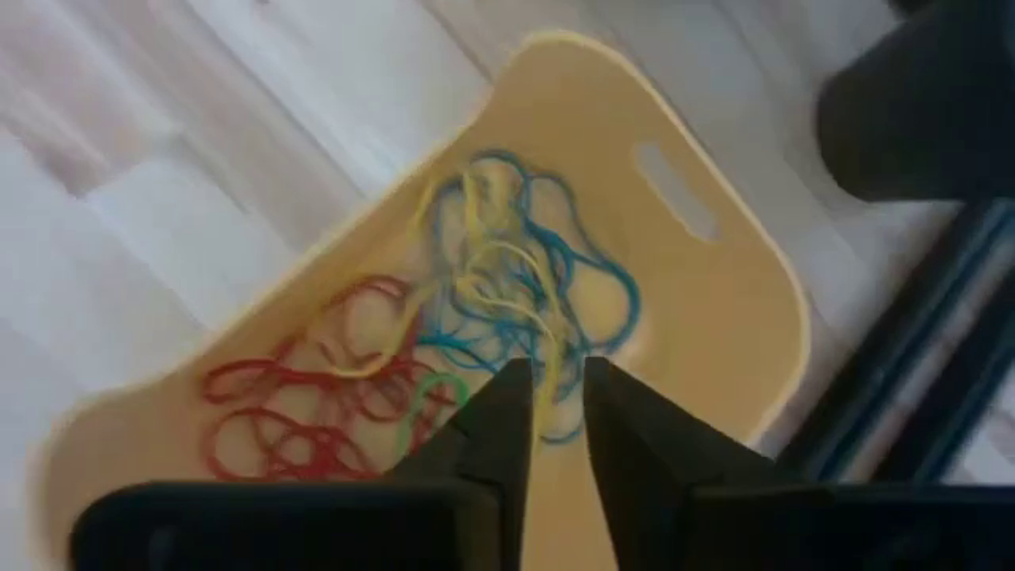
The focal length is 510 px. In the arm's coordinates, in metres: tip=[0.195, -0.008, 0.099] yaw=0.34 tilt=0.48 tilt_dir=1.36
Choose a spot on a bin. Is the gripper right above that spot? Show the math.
Bin: at (697, 302)
Spot straight below the gripper: (463, 345)
Gap right in the picture ≈ 0.100 m
Gap up in the picture ≈ 0.020 m
Picture right, in the arm's axes = (cos(yaw), sin(yaw)) = (cos(0.34), sin(0.34)) = (0.943, 0.333)
Picture up, in the arm's axes = (-sin(yaw), cos(yaw)) = (-0.333, 0.943)
Move = gap right · picture right + gap up · picture up = 0.100 · (0.943, 0.333) + 0.020 · (-0.333, 0.943) = (0.088, 0.052) m
Goal = tip + move = (0.195, -0.008) + (0.088, 0.052) = (0.283, 0.044) m
Length of the move = √(0.088² + 0.052²) = 0.102 m
Lined up (within 0.02 m)? 0.102 ≥ 0.02, so no
